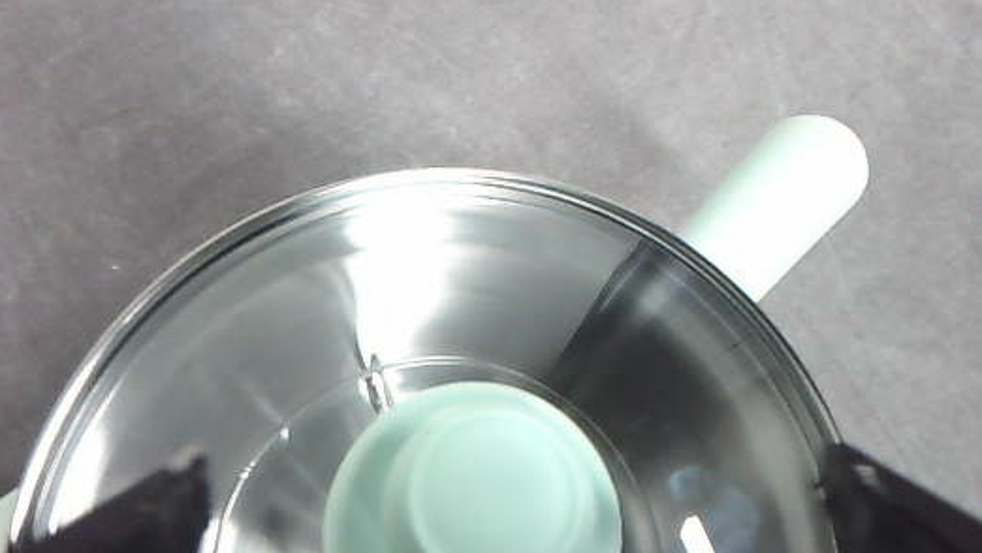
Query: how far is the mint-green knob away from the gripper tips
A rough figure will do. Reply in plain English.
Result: I estimate 1 cm.
